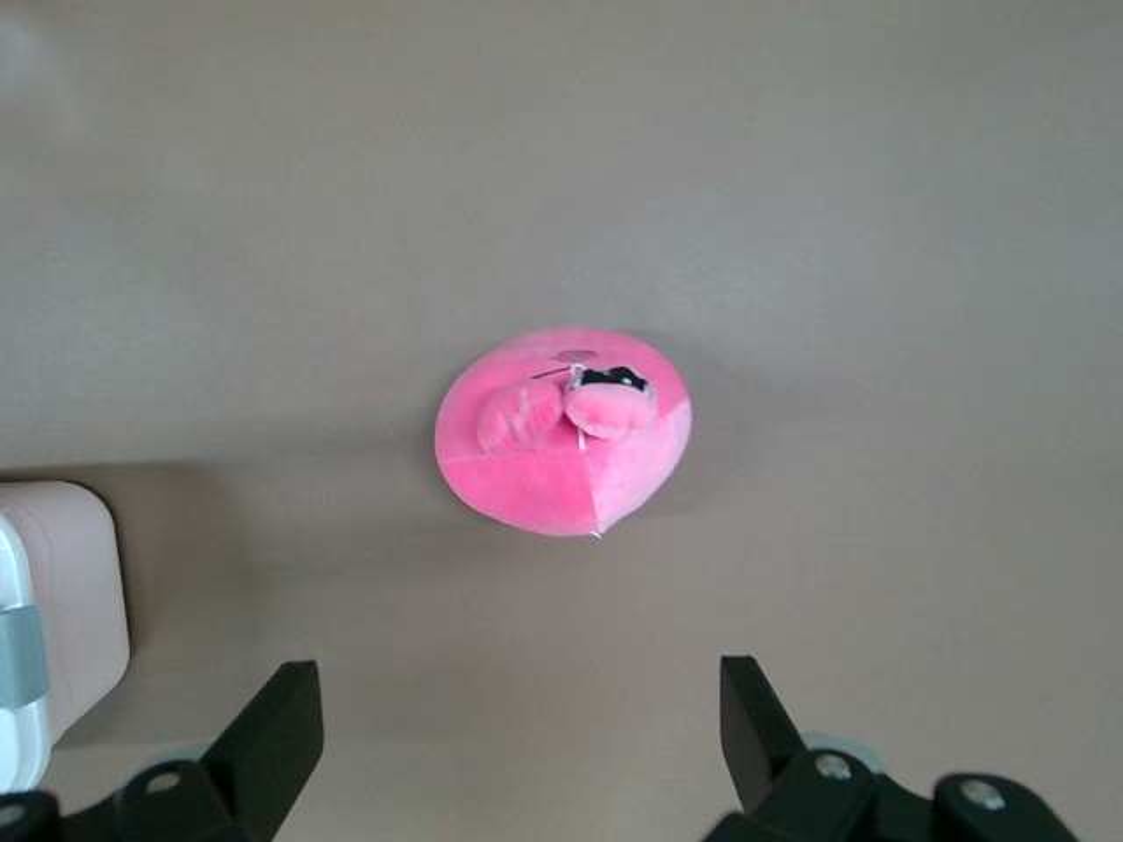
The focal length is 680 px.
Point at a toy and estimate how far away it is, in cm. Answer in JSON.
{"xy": [564, 428], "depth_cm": 41.7}
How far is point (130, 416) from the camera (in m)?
0.581
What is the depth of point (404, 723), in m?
0.610
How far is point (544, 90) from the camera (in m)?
0.547
